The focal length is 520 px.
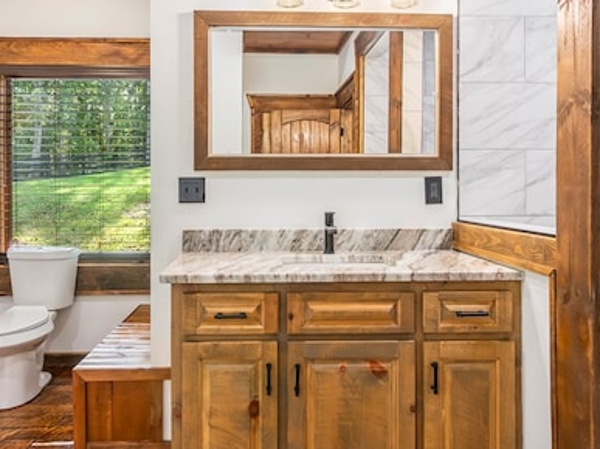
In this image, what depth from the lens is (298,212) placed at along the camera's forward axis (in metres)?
2.24

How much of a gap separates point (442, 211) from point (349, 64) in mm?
754

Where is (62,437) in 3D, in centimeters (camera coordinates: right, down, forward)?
(-110, 98, 239)

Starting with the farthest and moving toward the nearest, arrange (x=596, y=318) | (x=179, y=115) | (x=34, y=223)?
(x=34, y=223), (x=179, y=115), (x=596, y=318)

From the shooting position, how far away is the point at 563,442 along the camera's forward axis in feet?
4.99

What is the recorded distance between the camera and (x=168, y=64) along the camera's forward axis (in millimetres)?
2128

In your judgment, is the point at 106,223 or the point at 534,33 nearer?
the point at 534,33

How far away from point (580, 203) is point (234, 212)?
1.30 meters

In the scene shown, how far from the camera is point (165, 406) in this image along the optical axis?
2.20 m

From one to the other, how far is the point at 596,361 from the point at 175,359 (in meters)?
1.19

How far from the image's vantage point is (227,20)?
211cm

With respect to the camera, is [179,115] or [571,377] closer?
[571,377]

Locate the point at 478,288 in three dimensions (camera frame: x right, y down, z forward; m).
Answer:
(0.58, 0.21, 1.73)

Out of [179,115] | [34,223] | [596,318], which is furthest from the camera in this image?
[34,223]

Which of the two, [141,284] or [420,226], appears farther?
[141,284]

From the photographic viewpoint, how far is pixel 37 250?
10.1 ft

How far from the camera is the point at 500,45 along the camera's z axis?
7.33 feet

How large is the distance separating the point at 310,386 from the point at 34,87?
2.74 meters

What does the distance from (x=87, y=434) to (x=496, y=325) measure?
1.68 meters

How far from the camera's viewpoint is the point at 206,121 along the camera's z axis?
2.13 m

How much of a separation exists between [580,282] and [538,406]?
47cm

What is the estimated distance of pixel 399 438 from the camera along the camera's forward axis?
1.72 metres

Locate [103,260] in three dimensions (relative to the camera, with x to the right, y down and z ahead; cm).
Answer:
(-130, 24, 336)
